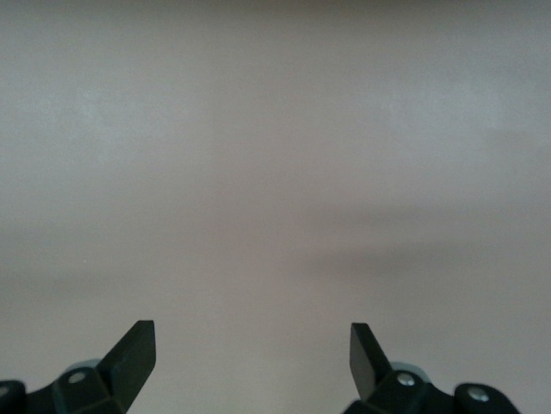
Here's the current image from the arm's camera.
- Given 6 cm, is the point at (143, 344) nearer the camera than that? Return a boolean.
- False
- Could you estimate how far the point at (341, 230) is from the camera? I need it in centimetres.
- The point at (341, 230) sits about 58.2 cm away.
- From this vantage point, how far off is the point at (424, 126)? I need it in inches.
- Depth: 22.1 in.
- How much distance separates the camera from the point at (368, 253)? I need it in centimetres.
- About 59.2 cm from the camera.
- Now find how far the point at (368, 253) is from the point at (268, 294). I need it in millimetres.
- About 192 mm, straight-line.
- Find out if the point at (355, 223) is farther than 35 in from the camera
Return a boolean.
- False
